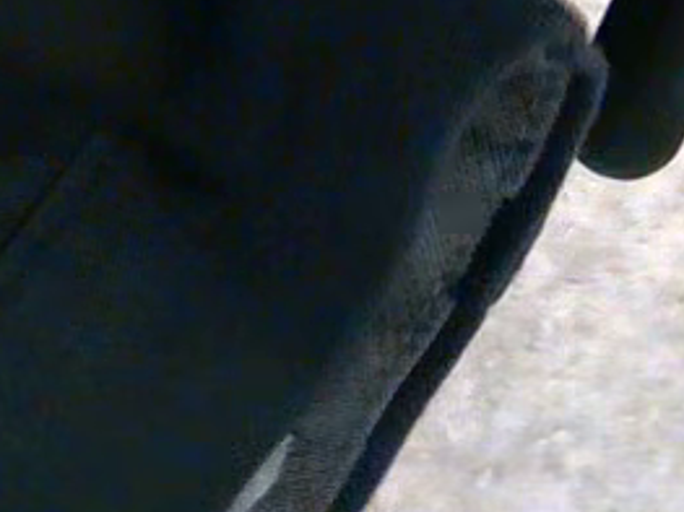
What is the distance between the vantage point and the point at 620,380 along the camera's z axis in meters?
0.51

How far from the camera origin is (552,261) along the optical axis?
0.51 m

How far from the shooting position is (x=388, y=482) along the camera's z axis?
1.751ft

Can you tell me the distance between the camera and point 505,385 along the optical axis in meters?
0.52

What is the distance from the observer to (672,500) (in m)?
0.50

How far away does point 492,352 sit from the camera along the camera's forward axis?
1.708 feet

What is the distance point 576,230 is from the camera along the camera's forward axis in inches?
20.06

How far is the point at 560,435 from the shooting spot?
20.21 inches
